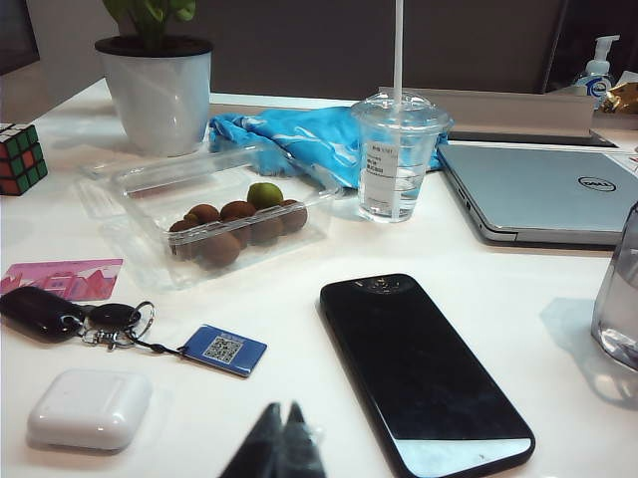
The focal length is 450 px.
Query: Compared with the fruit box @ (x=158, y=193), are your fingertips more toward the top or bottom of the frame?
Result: bottom
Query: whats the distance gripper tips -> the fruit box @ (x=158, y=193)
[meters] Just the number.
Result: 0.433
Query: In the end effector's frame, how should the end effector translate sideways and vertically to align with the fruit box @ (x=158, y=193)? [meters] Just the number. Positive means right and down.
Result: [-0.175, 0.111]
